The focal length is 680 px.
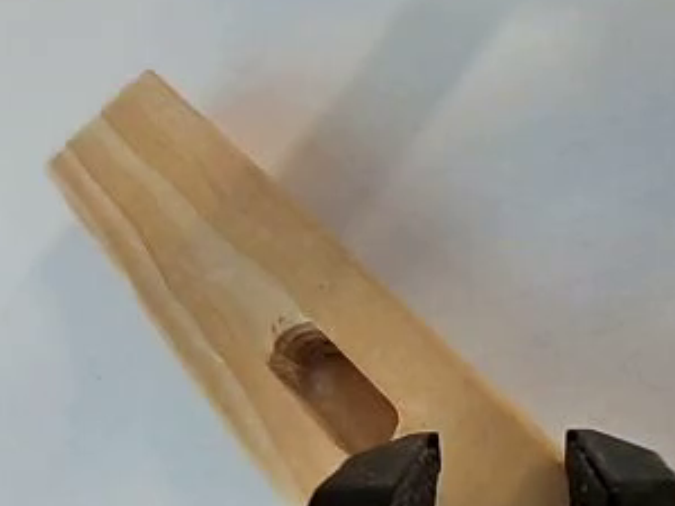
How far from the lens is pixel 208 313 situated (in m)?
0.14

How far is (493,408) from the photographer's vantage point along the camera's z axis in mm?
104

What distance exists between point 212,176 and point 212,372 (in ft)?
0.17

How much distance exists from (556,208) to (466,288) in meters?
0.02

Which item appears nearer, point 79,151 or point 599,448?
point 599,448

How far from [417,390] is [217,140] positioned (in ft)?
0.28

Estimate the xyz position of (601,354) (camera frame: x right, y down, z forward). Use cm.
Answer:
(4.6, 1.7, 11.4)

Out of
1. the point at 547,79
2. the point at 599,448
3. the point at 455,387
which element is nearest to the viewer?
the point at 599,448

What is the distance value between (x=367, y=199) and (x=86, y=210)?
0.210 ft

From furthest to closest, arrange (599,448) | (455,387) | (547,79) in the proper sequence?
(547,79) > (455,387) > (599,448)

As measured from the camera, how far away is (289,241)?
144 millimetres

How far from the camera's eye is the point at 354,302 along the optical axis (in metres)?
0.13

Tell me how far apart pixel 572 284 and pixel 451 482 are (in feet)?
0.16

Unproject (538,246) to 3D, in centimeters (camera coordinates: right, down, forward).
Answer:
(4.0, -0.2, 13.5)

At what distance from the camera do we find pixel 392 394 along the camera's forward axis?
11.2cm

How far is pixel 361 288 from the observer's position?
12.8cm

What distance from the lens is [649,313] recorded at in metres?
0.11

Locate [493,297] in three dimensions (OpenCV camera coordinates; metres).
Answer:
(0.031, 0.008, 0.134)

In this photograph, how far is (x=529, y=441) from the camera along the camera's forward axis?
98 mm

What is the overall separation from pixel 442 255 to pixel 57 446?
9.7 cm

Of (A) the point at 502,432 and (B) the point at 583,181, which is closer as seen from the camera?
(A) the point at 502,432

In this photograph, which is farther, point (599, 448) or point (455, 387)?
point (455, 387)

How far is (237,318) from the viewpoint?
0.14 m
